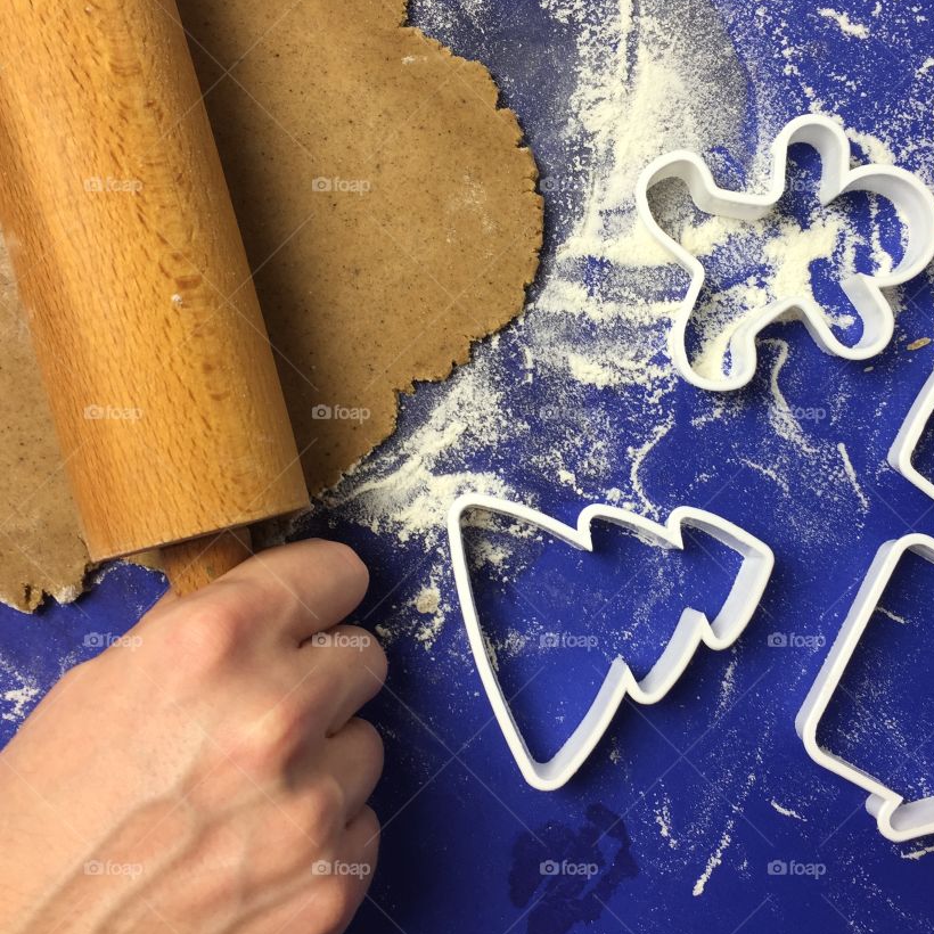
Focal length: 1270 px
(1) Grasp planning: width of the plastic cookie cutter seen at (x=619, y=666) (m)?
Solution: To fit around the plastic cookie cutter seen at (x=619, y=666), the fingers should spread 0.08m.
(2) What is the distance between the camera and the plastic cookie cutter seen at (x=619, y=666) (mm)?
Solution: The depth of the plastic cookie cutter seen at (x=619, y=666) is 330mm.
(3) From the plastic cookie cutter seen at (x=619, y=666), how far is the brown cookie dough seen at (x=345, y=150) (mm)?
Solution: The distance from the plastic cookie cutter seen at (x=619, y=666) to the brown cookie dough seen at (x=345, y=150) is 151mm.
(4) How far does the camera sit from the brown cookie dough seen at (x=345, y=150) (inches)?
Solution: The brown cookie dough seen at (x=345, y=150) has a depth from the camera of 13in.
